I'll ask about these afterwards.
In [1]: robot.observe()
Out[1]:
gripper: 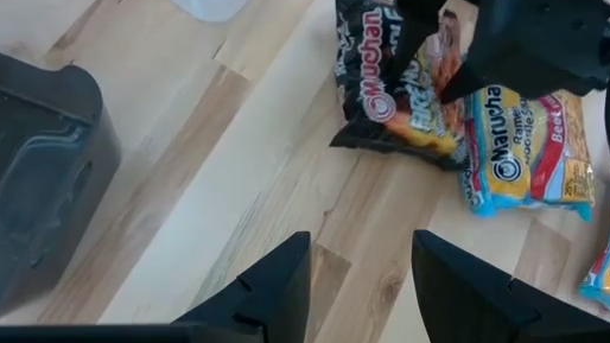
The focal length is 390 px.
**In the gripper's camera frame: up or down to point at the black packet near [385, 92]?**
Up

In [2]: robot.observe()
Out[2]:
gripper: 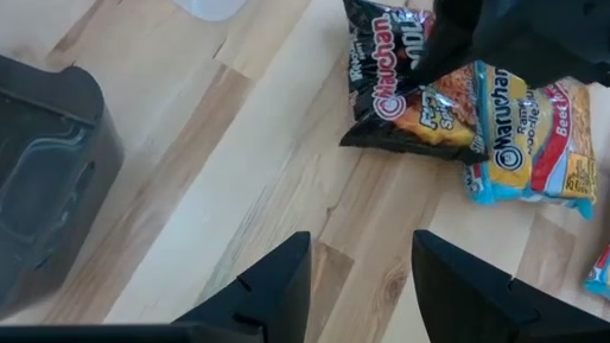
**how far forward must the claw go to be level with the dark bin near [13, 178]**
~13.4 centimeters

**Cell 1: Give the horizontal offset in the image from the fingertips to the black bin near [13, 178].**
Left 21.1 centimeters

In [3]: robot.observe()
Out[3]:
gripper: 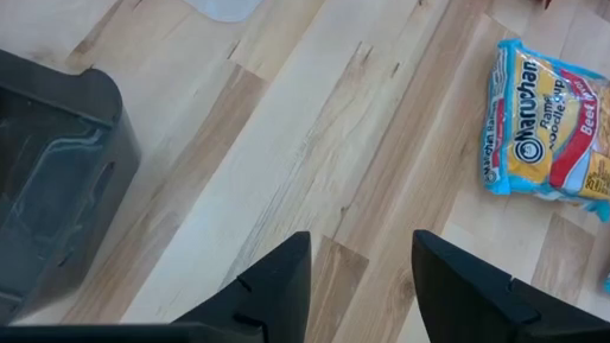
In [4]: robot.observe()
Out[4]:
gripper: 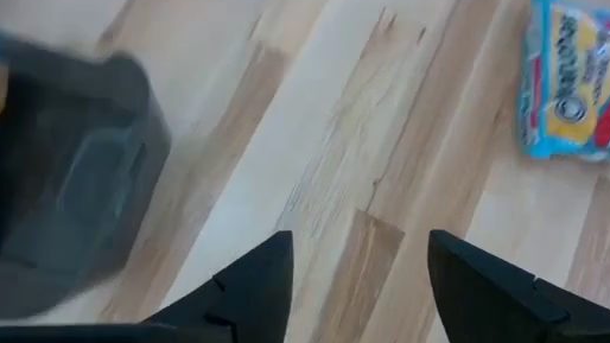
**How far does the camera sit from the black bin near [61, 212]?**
~25.5 centimeters

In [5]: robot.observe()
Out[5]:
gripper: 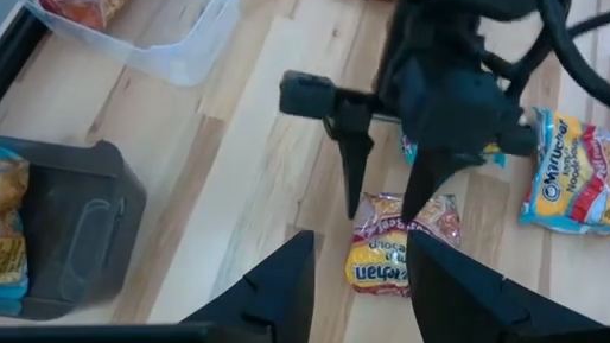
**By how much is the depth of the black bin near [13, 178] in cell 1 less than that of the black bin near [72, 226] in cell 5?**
11.8 centimeters

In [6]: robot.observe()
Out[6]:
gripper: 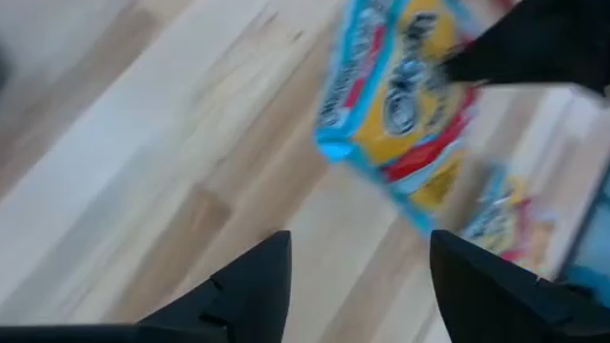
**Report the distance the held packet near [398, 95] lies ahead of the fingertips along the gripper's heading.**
~11.1 centimeters

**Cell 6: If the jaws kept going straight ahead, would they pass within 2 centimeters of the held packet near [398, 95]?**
Nope

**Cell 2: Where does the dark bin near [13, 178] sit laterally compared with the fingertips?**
Left 21.2 centimeters

